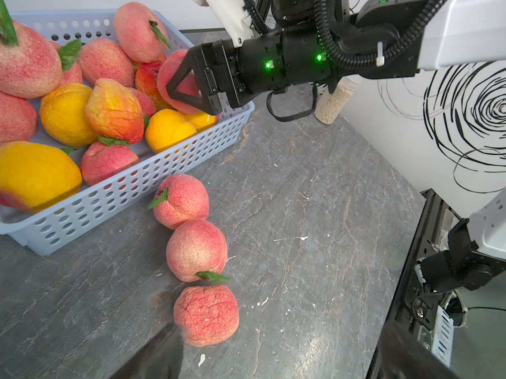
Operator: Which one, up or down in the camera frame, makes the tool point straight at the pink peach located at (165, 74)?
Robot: Up.
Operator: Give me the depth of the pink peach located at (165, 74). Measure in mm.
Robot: About 308 mm.
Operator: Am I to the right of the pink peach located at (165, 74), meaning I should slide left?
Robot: Yes.
